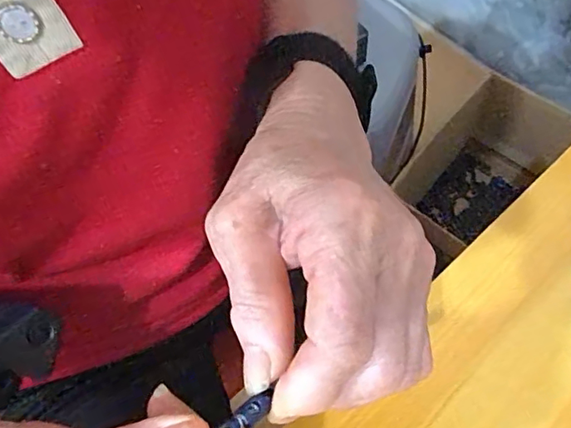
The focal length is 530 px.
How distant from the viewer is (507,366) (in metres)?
0.287

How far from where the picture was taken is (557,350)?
28.9 centimetres

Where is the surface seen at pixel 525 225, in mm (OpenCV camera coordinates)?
(159, 8, 330)

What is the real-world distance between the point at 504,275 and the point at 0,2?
0.934ft

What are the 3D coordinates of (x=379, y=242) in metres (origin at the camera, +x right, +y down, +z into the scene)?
(0.030, 0.009, 0.161)

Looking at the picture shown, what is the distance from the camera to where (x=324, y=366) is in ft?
0.505

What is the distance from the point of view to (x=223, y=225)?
18.0cm

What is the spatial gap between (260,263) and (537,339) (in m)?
0.202

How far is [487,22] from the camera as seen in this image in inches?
39.95

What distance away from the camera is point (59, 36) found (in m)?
0.201

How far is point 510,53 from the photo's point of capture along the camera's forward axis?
1.012 meters

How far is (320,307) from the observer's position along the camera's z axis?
0.513ft

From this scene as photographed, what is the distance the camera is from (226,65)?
24.3cm

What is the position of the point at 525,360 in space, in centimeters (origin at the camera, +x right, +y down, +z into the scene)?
(14.0, 8.5, 28.8)
